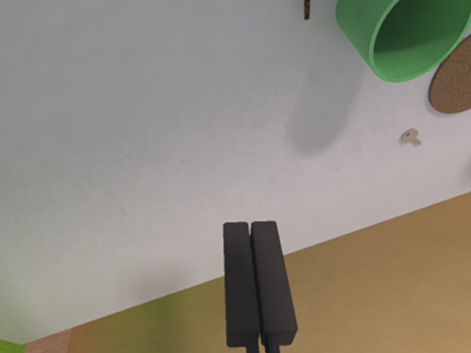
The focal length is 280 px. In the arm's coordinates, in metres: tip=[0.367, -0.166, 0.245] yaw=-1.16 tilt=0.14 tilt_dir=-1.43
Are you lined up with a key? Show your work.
Key: at (410, 137)
Going straight down, the gripper lands at: (199, 48)
Offset right in the image ≈ 0.258 m
Offset up in the image ≈ -0.127 m
Image right, in the arm's axes = (cos(yaw), sin(yaw)) = (cos(-1.16), sin(-1.16)) = (0.399, -0.917)
Image up, in the arm's axes = (-sin(yaw), cos(yaw)) = (0.917, 0.399)
Move = offset right * image right + offset up * image up = 0.258 * (0.399, -0.917) + (-0.127) * (0.917, 0.399) = (-0.014, -0.287) m
Goal = tip + move = (0.367, -0.166) + (-0.014, -0.287) = (0.353, -0.453) m
Length of the move = sqrt((-0.014)^2 + (-0.287)^2) = 0.287 m
Lined up (within 0.02 m)? 0.287 >= 0.02, so no
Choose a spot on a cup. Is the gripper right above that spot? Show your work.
Cup: at (410, 20)
Going straight down, the gripper lands at: (199, 48)
Offset right in the image ≈ 0.167 m
Offset up in the image ≈ 0.021 m
Image right, in the arm's axes = (cos(yaw), sin(yaw)) = (cos(-1.16), sin(-1.16)) = (0.399, -0.917)
Image up, in the arm's axes = (-sin(yaw), cos(yaw)) = (0.917, 0.399)
Move = offset right * image right + offset up * image up = 0.167 * (0.399, -0.917) + 0.021 * (0.917, 0.399) = (0.086, -0.145) m
Goal = tip + move = (0.367, -0.166) + (0.086, -0.145) = (0.453, -0.311) m
Length of the move = sqrt(0.086^2 + (-0.145)^2) = 0.169 m
Lined up (within 0.02 m)? 0.169 >= 0.02, so no
